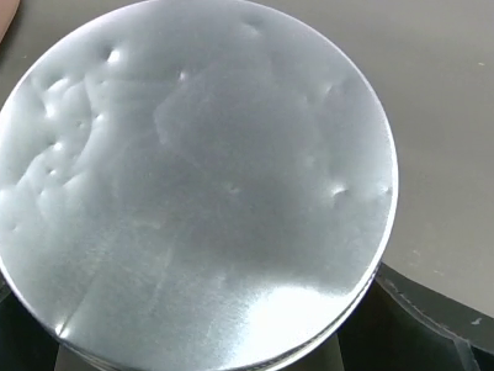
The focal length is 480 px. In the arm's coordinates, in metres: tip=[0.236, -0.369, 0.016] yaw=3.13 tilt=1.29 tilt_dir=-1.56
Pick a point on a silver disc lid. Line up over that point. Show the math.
Silver disc lid: pixel (190, 168)
Where the gripper would land: (197, 252)
Offset right in the image ~ 0.004 m
Offset up in the image ~ -0.003 m
Image right, in the arm's axes = (cos(yaw), sin(yaw)) = (cos(3.13), sin(3.13)) = (-1.000, 0.012)
Image up, in the arm's axes = (-sin(yaw), cos(yaw)) = (-0.012, -1.000)
Move = offset right * image right + offset up * image up = 0.004 * (-1.000, 0.012) + (-0.003) * (-0.012, -1.000) = (-0.004, 0.003) m
New position = tip + move = (0.236, -0.369) + (-0.004, 0.003) = (0.232, -0.366) m
Distance to move = sqrt((-0.004)**2 + 0.003**2) = 0.005 m
Lined up to begin with (within 0.02 m)? 0.005 < 0.02, so yes
